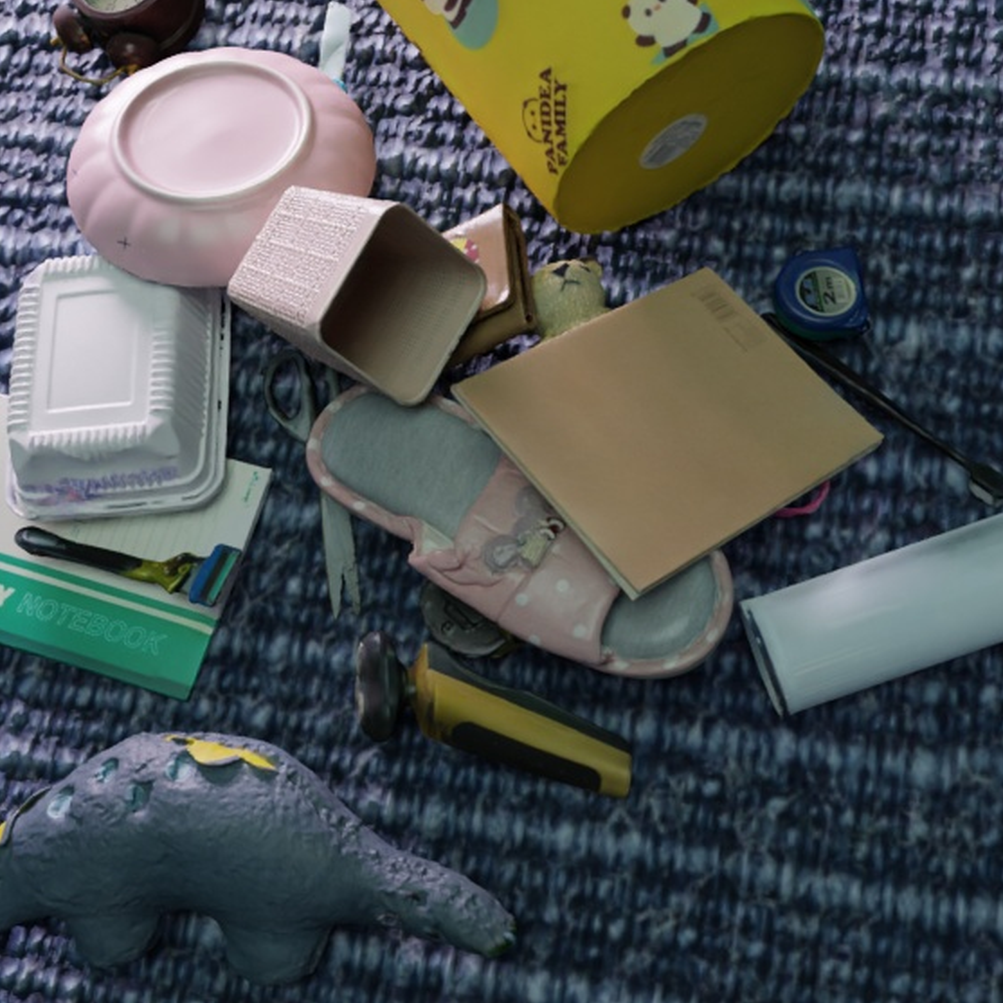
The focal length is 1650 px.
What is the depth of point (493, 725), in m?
0.88
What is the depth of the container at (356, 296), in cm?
93.8
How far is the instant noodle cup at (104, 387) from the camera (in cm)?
100.2
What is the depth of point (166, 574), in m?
0.97
